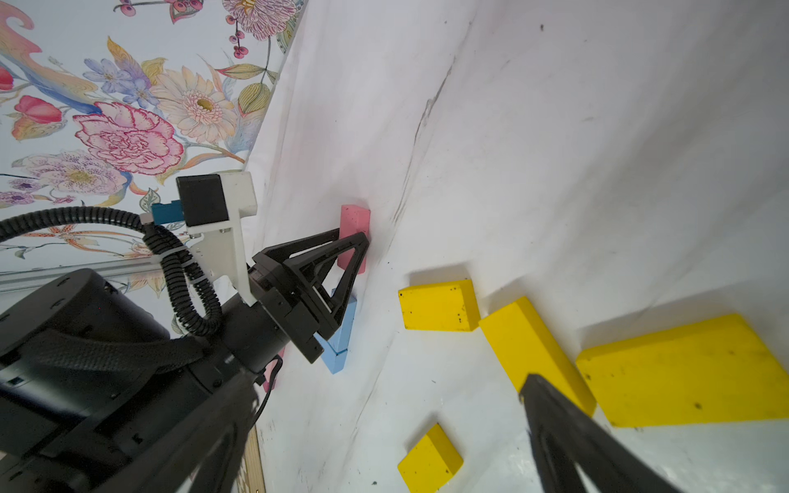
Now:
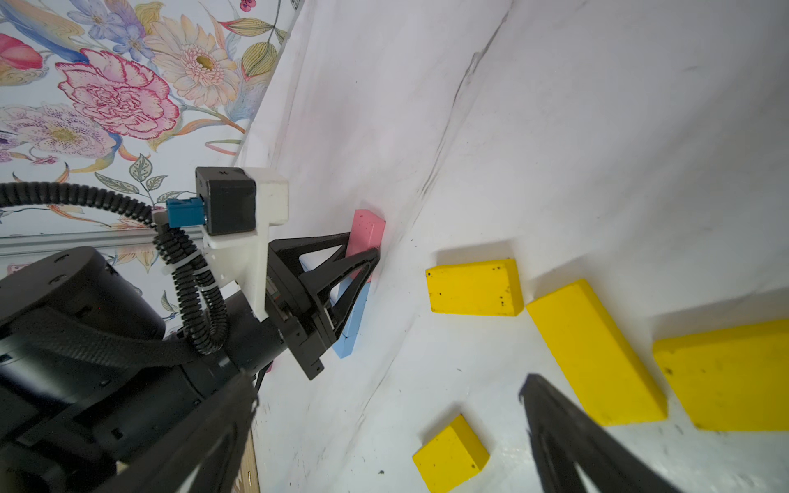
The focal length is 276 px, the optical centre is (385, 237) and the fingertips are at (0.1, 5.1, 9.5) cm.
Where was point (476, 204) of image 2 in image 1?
[437, 231]
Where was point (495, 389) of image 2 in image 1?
[463, 398]
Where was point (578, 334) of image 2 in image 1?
[519, 346]
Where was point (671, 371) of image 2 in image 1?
[589, 376]
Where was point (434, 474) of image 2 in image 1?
[416, 481]
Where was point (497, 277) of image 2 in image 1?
[454, 297]
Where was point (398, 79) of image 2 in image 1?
[369, 119]
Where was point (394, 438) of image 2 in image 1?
[383, 449]
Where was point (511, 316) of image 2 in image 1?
[467, 331]
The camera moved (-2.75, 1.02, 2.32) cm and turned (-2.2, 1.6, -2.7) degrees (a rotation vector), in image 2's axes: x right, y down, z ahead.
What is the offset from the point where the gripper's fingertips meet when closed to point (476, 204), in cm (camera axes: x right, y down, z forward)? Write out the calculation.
Same point in image 1: (437, 231)
Lens distortion: small
Without the rotation = (437, 231) rotated by (2.2, -1.6, 2.7) degrees = (430, 223)
Disparity in x = 430 - 476 = -46 px
Pixels from centre = 430 - 385 = 45 px
Depth = (focal length × move right - pixels from centre × move ahead) / disparity = (276 × (-2.75) - 45 × 2.32) / (-46) = (-759 - 104.4) / (-46) = -863.4 / (-46) = 18.8 cm
Right of the camera = (x - centre x) × depth / focal length = (476 - 385) × 18.8 / 276 = 6.2 cm
Down from the camera = (y - centre y) × depth / focal length = (204 - 237) × 18.8 / 276 = -2.2 cm
Offset = (right, down, depth) - fingertips = (6.2, -2.2, 18.8) - (0.1, 5.1, 9.5) = (6.1, -7.3, 9.3) cm
Between the fingers? no
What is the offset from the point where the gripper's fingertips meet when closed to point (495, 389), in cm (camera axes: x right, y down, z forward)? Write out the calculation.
Same point in image 1: (463, 398)
Lens distortion: small
Without the rotation = (463, 398) rotated by (2.2, -1.6, 2.7) degrees = (446, 386)
Disparity in x = 446 - 495 = -49 px
Pixels from centre = 446 - 385 = 61 px
Depth = (focal length × move right - pixels from centre × move ahead) / disparity = (276 × (-2.75) - 61 × 2.32) / (-49) = (-759 - 141.52) / (-49) = -900.52 / (-49) = 18.4 cm
Right of the camera ≈ 7.4 cm
Down from the camera ≈ 9.5 cm
Offset = (right, down, depth) - fingertips = (7.4, 9.5, 18.4) - (0.1, 5.1, 9.5) = (7.3, 4.4, 8.9) cm
Between the fingers? no
